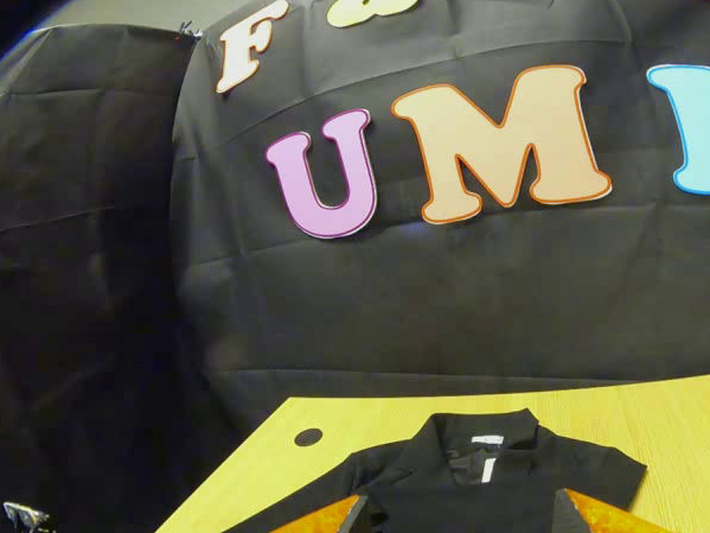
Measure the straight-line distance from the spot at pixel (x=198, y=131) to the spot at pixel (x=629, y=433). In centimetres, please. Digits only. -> 124.8
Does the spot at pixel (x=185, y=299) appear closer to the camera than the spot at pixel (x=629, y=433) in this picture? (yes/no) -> no
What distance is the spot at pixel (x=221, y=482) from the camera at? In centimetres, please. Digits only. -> 52.8
